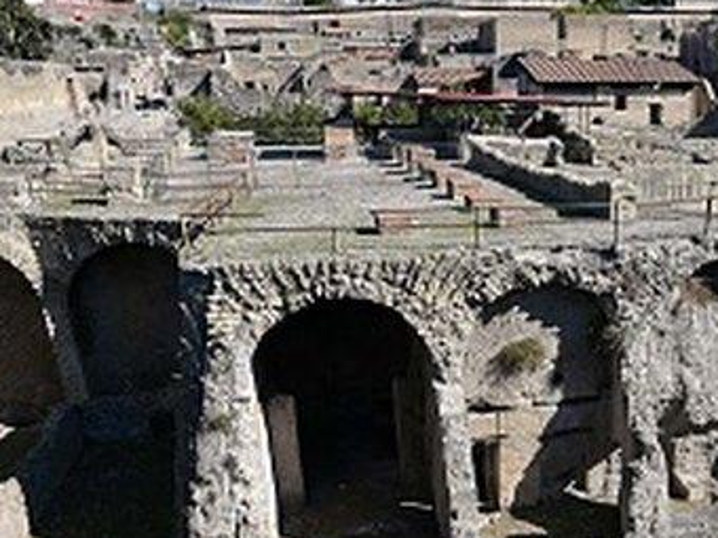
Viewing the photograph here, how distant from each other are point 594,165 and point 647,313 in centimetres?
1139

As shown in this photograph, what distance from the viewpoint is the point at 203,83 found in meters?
56.1

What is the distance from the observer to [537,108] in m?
37.7

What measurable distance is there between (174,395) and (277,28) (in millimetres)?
59919

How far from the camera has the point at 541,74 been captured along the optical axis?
41.4 m

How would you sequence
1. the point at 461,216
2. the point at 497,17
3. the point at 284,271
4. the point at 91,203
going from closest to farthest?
the point at 284,271
the point at 461,216
the point at 91,203
the point at 497,17

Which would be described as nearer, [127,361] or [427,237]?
[427,237]

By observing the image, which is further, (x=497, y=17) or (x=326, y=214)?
(x=497, y=17)

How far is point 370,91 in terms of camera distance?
49.7 meters

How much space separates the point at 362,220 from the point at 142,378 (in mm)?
5933

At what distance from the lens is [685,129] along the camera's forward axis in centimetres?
3896

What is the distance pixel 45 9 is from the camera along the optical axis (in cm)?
7394

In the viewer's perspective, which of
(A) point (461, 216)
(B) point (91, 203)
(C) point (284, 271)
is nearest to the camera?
(C) point (284, 271)

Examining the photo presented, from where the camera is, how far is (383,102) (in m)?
46.9

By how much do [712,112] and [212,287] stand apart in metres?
31.6

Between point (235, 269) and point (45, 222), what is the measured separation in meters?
6.31

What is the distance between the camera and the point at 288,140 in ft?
135

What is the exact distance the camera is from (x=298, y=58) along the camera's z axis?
6085cm

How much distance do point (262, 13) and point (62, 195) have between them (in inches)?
2335

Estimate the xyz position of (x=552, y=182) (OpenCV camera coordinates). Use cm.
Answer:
(426, -190, 1922)

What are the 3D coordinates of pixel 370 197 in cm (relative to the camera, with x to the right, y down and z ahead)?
(42, -161, 2095)

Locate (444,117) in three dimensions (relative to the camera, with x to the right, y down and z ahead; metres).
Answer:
(4.10, -6.82, 40.96)

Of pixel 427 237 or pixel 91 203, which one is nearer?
pixel 427 237
